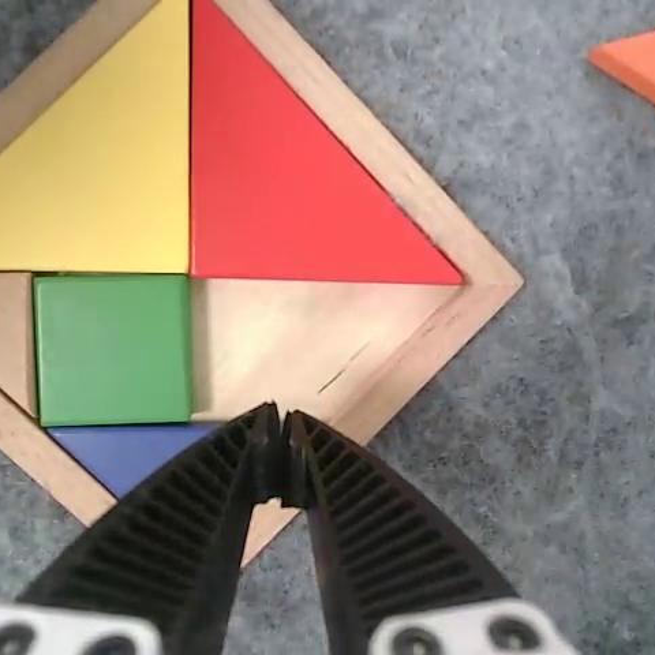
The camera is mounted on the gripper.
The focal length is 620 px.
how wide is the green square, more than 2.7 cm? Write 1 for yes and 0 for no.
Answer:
1
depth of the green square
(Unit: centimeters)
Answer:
15 cm
